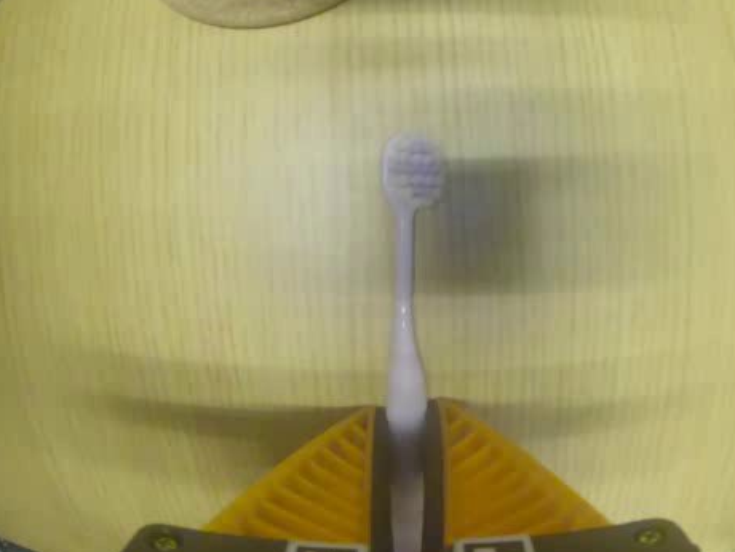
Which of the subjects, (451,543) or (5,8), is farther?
(5,8)

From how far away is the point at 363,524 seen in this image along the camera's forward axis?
0.093 meters

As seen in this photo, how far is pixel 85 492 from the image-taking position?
187mm

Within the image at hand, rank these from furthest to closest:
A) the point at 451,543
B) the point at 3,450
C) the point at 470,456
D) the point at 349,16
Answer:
the point at 3,450 > the point at 349,16 > the point at 470,456 > the point at 451,543

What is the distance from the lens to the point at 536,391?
0.165 m

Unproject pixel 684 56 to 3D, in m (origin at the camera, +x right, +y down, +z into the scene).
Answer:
(0.108, -0.082, 0.141)

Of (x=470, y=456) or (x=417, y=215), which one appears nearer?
(x=470, y=456)

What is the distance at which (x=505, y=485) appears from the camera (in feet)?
0.341

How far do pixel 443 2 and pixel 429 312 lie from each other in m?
0.113

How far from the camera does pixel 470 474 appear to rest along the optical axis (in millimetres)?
110

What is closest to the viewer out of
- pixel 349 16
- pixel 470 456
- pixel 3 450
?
pixel 470 456

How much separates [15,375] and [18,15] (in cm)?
17.0

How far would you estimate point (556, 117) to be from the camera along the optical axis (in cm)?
15.0

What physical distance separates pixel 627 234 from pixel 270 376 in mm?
127

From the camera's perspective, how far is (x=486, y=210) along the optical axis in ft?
0.514

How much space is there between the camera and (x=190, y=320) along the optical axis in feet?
0.557

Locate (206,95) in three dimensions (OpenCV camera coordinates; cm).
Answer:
(-5.3, -6.6, 15.8)

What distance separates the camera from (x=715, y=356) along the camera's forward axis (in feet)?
0.518

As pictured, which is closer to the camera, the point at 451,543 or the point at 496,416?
the point at 451,543

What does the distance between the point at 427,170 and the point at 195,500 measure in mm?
164

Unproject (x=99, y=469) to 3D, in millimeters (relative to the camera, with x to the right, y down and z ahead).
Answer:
(-110, 93, 184)

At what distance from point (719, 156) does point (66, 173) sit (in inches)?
9.07

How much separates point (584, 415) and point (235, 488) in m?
0.129
